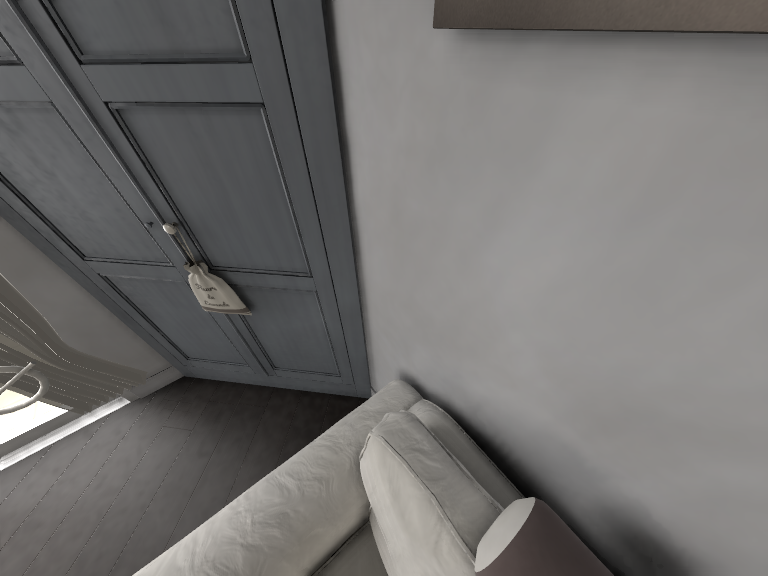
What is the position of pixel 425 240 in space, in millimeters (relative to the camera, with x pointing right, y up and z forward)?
(78, 89, 508)

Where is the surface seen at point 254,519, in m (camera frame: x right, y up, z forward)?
(-0.299, -0.534, 0.624)

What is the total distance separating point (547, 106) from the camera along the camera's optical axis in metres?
0.263

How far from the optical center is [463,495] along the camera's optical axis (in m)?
0.489

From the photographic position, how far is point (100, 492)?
3.977 ft

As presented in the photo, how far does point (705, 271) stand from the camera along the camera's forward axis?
22.7 cm

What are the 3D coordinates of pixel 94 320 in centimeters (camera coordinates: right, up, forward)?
(-125.4, -14.1, 117.1)

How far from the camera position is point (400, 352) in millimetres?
869

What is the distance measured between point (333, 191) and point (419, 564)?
29.95 inches

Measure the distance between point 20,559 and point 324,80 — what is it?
2043mm

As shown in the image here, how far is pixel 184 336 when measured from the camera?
126.8 cm

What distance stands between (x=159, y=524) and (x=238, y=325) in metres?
0.899

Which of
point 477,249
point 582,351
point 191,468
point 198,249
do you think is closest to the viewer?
point 582,351

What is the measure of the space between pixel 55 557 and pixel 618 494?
1930 millimetres

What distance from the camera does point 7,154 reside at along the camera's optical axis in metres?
0.695

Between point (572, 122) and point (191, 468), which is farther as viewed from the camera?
point (191, 468)

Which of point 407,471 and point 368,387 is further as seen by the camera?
point 368,387

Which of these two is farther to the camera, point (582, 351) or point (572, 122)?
point (582, 351)

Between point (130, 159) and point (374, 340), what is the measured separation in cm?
85.6

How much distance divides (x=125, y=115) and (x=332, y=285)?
612mm

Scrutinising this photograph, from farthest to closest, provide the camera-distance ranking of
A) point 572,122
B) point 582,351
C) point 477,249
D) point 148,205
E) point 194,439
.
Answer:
point 194,439 → point 148,205 → point 477,249 → point 582,351 → point 572,122

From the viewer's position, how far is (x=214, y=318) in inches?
43.59

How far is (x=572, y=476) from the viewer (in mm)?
476
